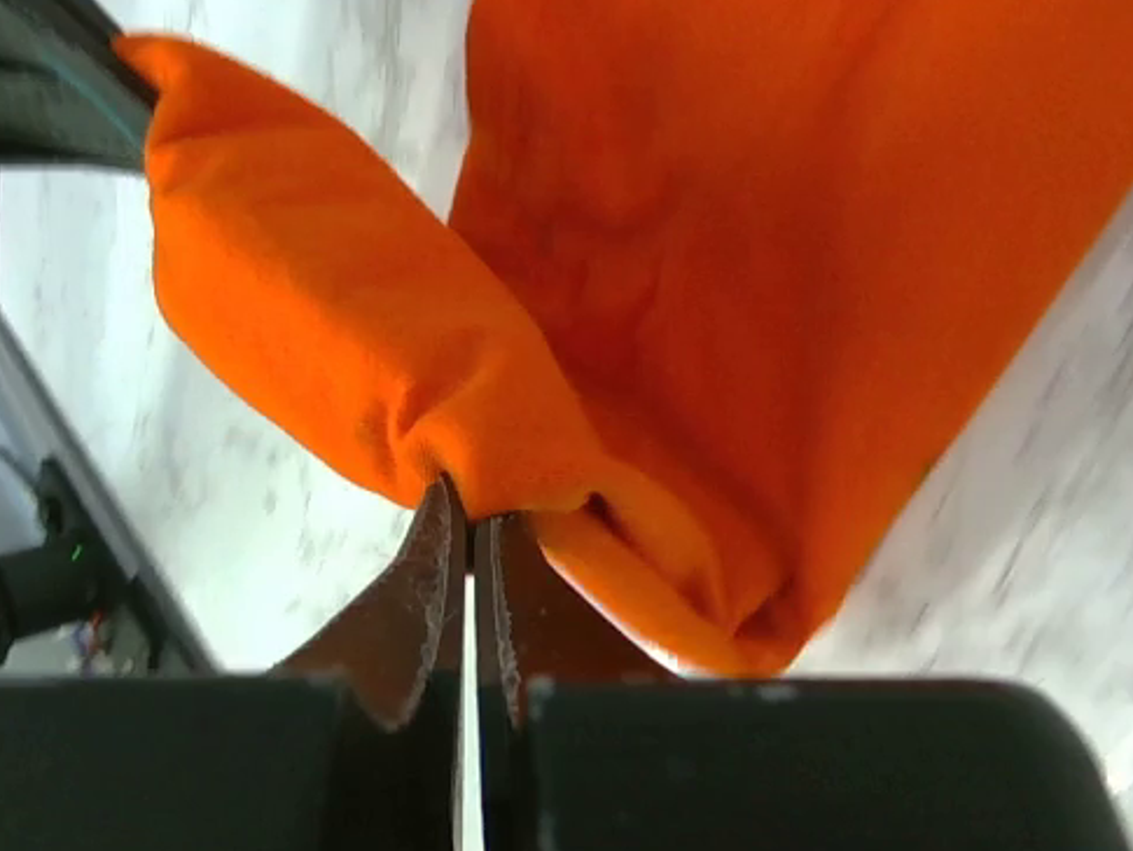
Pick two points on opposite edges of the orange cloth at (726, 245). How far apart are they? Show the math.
Physical size ~ 18.8 cm
Opposite edges: (157, 245), (1087, 245)
Size in the image = 1087 - 157 = 930 px
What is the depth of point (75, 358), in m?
0.631
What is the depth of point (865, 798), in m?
0.031
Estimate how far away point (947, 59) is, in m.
0.192
